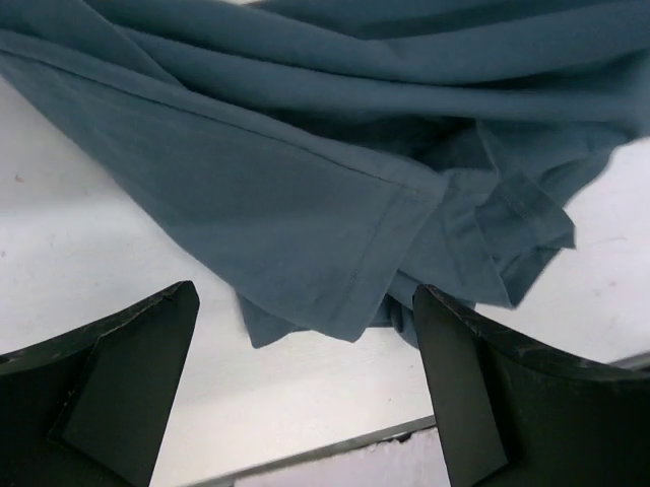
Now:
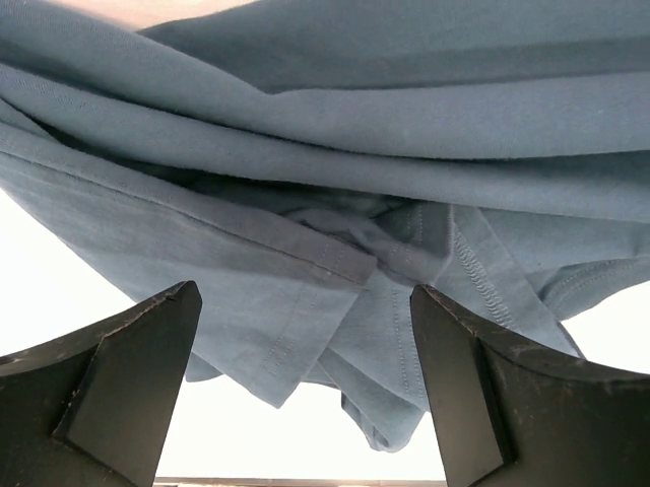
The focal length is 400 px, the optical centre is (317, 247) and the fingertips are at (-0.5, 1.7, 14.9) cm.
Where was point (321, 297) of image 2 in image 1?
[399, 219]
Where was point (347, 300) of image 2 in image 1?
[421, 219]
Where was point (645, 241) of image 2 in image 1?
[594, 139]
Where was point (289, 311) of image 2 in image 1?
[370, 238]
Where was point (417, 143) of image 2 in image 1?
[468, 71]
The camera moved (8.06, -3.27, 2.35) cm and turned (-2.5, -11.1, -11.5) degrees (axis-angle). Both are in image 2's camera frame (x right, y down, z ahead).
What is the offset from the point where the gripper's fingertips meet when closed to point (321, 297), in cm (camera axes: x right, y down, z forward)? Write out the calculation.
Same point in image 1: (399, 219)
Lens distortion: small
Without the rotation = (399, 219) rotated by (2.5, 11.1, 11.5) degrees = (490, 225)
Disparity in x = 490 − 321 = 169 px
Pixels from centre = 490 − 317 = 173 px
Depth = (focal length × move right − pixels from centre × move ahead) / disparity = (400 × 8.06 − 173 × 2.35) / 169 = (3224 − 406.55) / 169 = 2817.45 / 169 = 16.7 cm
Right of the camera = (x − centre x) × depth / focal length = (321 − 317) × 16.7 / 400 = 0.2 cm
Down from the camera = (y − centre y) × depth / focal length = (297 − 247) × 16.7 / 400 = 2.1 cm
From the fingertips = (right, down, depth) − fingertips = (0.2, 2.1, 16.7) − (-0.5, 1.7, 14.9) = (0.7, 0.4, 1.8) cm
Is that point where the fingertips would close? maybe
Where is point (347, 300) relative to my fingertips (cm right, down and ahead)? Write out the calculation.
Same point in image 1: (421, 219)
Lens distortion: small
Without the rotation = (421, 219) rotated by (2.5, 11.1, 11.5) degrees = (515, 230)
Disparity in x = 515 − 347 = 168 px
Pixels from centre = 515 − 317 = 198 px
Depth = (focal length × move right − pixels from centre × move ahead) / disparity = (400 × 8.06 − 198 × 2.35) / 168 = (3224 − 465.3) / 168 = 2758.7 / 168 = 16.4 cm
Right of the camera = (x − centre x) × depth / focal length = (347 − 317) × 16.4 / 400 = 1.2 cm
Down from the camera = (y − centre y) × depth / focal length = (300 − 247) × 16.4 / 400 = 2.2 cm
From the fingertips = (right, down, depth) − fingertips = (1.2, 2.2, 16.4) − (-0.5, 1.7, 14.9) = (1.7, 0.5, 1.5) cm
Is that point where the fingertips would close? maybe
